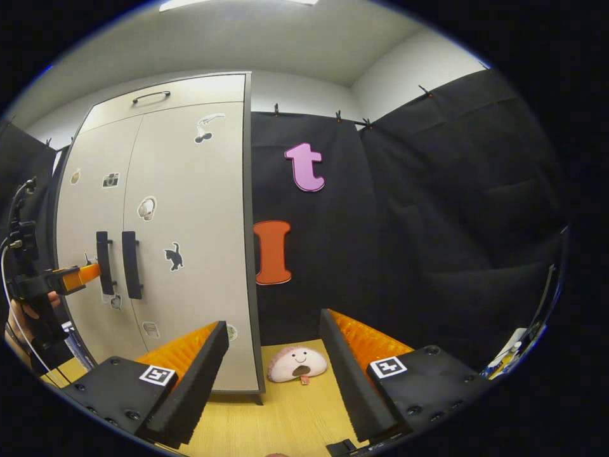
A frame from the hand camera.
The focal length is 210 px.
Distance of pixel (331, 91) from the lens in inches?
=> 56.6 inches
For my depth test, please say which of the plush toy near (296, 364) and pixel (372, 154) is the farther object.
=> pixel (372, 154)
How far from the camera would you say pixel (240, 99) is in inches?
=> 14.3 inches
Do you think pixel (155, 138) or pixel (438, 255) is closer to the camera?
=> pixel (155, 138)
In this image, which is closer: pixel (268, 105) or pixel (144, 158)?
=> pixel (144, 158)
